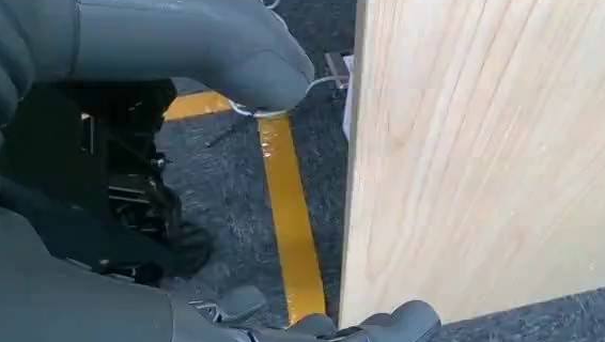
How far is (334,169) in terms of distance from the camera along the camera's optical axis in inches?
32.71

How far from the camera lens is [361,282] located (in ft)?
1.49

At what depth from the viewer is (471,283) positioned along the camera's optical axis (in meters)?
0.53

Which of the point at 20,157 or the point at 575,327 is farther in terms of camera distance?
the point at 575,327

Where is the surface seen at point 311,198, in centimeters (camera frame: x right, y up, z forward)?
(1.6, -4.8, 79.7)

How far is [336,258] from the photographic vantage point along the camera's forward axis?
736 millimetres

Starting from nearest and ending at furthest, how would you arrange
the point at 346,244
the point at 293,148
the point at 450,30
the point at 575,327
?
the point at 450,30 → the point at 346,244 → the point at 575,327 → the point at 293,148

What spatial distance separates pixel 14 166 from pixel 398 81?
0.21 metres

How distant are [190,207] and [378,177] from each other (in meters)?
0.54

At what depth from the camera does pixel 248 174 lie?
82.3cm

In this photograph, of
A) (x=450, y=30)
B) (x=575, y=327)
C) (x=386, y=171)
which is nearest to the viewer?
(x=450, y=30)

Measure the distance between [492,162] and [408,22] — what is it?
0.15m

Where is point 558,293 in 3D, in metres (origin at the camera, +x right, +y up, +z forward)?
(0.369, -0.176, 0.644)

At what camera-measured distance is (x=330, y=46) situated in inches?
38.66

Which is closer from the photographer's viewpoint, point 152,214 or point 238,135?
point 152,214

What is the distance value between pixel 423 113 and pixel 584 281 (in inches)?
20.40

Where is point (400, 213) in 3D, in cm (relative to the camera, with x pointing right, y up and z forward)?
(7.6, -3.3, 35.6)

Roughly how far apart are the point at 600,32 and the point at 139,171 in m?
0.31

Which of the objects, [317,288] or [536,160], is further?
[317,288]

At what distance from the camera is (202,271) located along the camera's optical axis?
0.72 m

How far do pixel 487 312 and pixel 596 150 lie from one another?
38.9cm

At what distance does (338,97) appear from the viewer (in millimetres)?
925

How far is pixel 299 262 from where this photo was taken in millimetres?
731
